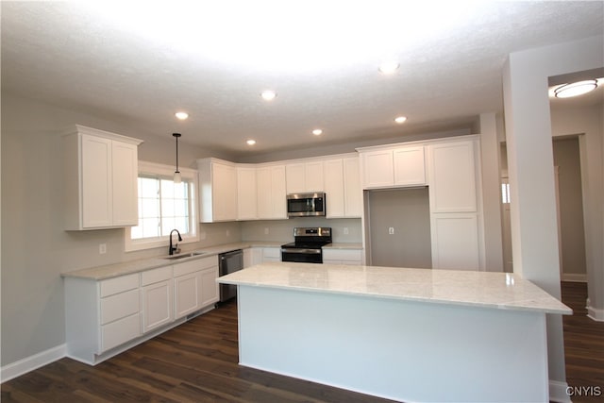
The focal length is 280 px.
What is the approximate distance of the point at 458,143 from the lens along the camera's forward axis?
3.70 metres

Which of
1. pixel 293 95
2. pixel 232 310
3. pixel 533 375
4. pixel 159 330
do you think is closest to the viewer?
pixel 533 375

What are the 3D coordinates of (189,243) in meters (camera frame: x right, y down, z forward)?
(-1.76, 0.66, 4.45)

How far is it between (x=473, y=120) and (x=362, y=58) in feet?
8.00

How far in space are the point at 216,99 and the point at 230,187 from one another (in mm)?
2300

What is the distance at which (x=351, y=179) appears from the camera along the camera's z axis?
178 inches

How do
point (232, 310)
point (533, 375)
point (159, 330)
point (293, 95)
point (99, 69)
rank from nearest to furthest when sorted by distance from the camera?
1. point (533, 375)
2. point (99, 69)
3. point (293, 95)
4. point (159, 330)
5. point (232, 310)

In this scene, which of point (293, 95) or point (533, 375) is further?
point (293, 95)

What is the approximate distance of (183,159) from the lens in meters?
4.50

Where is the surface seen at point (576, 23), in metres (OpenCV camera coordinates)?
(1.76, -1.15, 1.83)

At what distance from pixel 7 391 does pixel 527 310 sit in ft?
12.7

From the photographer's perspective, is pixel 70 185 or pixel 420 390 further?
pixel 70 185

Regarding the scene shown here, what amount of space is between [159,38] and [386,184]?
323 centimetres

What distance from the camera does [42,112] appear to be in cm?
284

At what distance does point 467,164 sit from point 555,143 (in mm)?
2989

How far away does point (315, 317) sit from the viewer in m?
2.37

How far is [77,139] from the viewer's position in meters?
2.84

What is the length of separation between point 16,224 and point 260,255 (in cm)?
311

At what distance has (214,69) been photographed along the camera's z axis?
2246 millimetres

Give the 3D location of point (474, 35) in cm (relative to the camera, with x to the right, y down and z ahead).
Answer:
(116, -112, 191)

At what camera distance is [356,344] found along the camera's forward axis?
2234mm

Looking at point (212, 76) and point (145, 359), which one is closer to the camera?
point (212, 76)

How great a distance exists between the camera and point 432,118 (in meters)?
3.68
